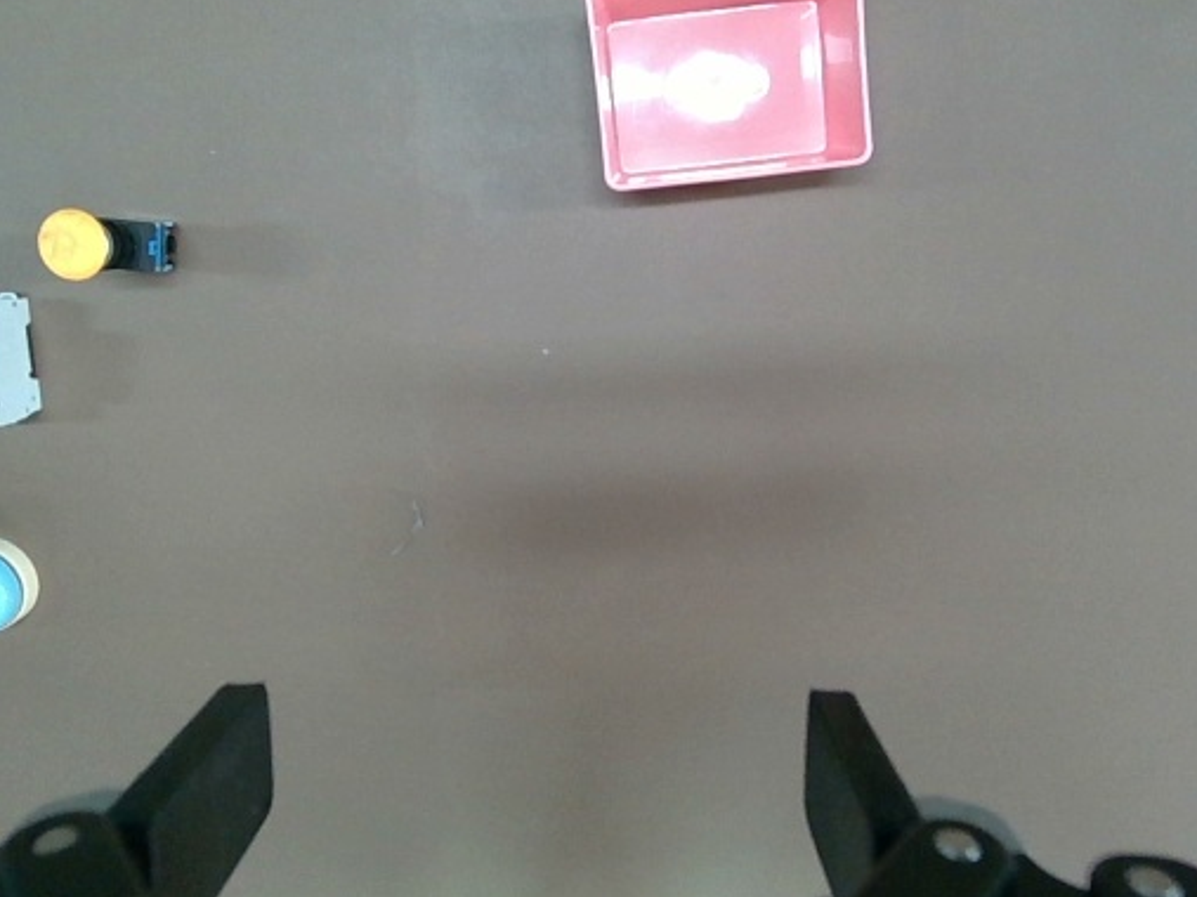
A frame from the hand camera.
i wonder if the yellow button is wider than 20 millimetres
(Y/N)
Y.
